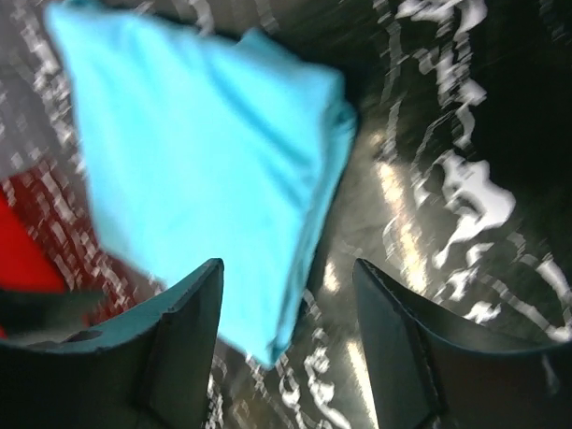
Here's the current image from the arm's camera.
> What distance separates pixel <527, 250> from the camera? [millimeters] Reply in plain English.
Pixel <527, 250> sits 158 mm from the camera.
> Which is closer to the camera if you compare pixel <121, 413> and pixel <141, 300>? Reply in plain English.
In this photo, of pixel <121, 413> and pixel <141, 300>, the one closer to the camera is pixel <121, 413>.
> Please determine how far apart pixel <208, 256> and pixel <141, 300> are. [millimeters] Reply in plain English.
The real-world distance between pixel <208, 256> and pixel <141, 300> is approximately 204 mm.
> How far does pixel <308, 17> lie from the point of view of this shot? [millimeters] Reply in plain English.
Along the camera's viewing axis, pixel <308, 17> is 173 mm out.
